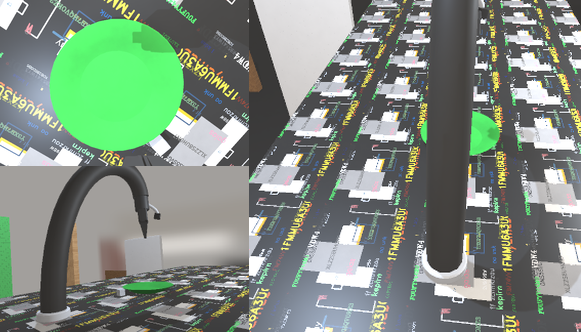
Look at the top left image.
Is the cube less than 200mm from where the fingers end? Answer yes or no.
no

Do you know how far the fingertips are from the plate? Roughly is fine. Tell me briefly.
About 226mm from the plate.

